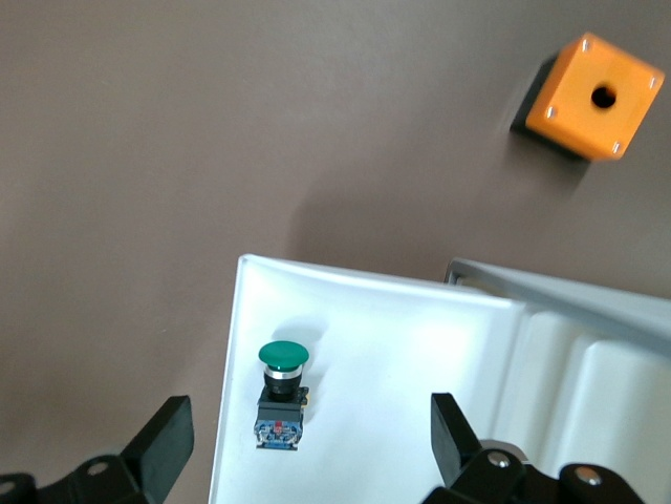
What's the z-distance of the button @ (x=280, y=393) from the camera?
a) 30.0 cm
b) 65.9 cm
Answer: a
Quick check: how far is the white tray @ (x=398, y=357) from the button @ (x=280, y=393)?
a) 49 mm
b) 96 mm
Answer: b
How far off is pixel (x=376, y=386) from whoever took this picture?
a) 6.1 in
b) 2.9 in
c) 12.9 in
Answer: c
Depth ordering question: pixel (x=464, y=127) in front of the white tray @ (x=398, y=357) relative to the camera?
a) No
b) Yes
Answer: a
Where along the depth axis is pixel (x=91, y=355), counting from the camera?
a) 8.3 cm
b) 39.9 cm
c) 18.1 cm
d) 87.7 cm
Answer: b
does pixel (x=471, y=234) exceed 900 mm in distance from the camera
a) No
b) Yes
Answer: a
